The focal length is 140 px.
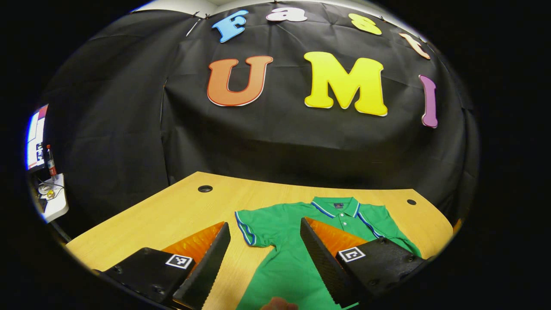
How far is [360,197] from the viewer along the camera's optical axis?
396 mm

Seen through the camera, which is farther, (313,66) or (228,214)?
(313,66)

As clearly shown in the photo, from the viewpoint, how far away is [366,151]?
437mm

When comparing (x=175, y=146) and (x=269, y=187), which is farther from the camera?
(x=175, y=146)

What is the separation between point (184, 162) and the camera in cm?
61.6

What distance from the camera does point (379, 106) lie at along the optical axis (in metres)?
0.373

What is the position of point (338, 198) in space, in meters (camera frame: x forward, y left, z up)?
(0.388, -0.204, -0.148)

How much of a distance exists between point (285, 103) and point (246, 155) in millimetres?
273

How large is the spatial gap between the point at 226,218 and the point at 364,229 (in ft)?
1.150

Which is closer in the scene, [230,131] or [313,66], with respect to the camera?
[313,66]

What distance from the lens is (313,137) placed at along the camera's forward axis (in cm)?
47.3

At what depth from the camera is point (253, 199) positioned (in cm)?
39.9

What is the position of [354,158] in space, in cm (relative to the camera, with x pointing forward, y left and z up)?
(45.6, -30.3, -0.4)

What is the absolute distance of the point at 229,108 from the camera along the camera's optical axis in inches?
19.84

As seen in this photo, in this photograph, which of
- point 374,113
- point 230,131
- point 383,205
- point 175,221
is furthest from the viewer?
point 230,131

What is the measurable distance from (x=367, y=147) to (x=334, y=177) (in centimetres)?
18.5

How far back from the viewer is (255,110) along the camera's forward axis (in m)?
0.489

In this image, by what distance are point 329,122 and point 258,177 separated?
372 mm

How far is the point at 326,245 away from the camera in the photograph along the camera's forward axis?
0.080m

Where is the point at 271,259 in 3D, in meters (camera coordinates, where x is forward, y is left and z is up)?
(0.189, 0.006, -0.217)

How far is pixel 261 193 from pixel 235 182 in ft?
0.402

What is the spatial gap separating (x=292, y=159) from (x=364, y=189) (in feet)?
1.071

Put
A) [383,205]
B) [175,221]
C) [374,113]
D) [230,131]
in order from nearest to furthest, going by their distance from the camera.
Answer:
1. [175,221]
2. [383,205]
3. [374,113]
4. [230,131]
